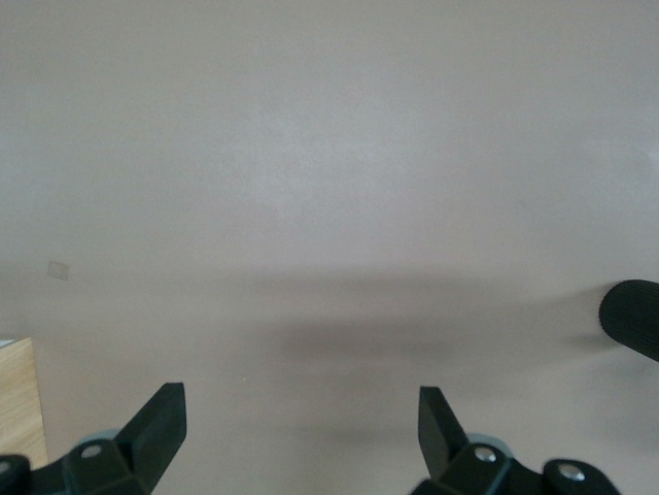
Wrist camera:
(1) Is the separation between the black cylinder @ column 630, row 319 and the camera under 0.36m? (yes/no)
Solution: no
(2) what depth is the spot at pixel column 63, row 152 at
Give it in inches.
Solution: 21.1in
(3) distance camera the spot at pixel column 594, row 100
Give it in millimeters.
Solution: 529mm
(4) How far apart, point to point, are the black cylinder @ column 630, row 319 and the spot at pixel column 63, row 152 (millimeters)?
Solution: 780mm
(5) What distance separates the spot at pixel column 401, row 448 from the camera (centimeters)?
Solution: 58.1cm
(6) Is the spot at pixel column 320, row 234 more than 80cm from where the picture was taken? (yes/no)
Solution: no
